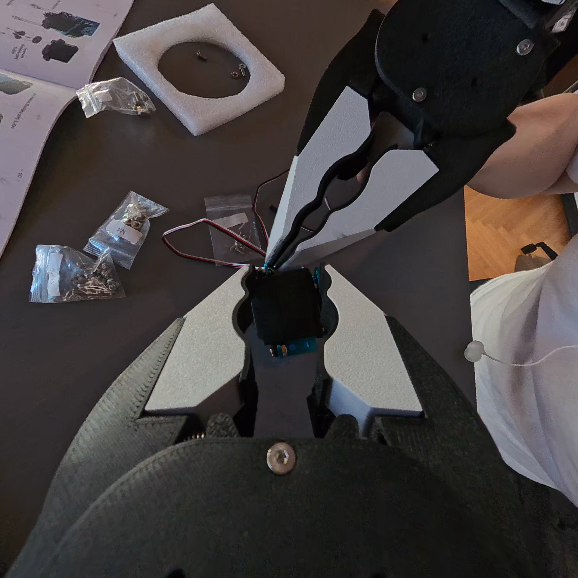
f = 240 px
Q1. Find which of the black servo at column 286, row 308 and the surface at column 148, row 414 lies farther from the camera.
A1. The more distant is the black servo at column 286, row 308.

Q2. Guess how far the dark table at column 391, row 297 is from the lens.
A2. The dark table at column 391, row 297 sits about 22.4 cm away.

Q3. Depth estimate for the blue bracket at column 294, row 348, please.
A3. The blue bracket at column 294, row 348 sits about 15.0 cm away.

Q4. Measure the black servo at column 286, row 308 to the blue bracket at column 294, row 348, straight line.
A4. 2.6 cm

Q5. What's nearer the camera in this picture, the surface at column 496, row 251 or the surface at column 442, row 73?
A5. The surface at column 442, row 73 is in front.

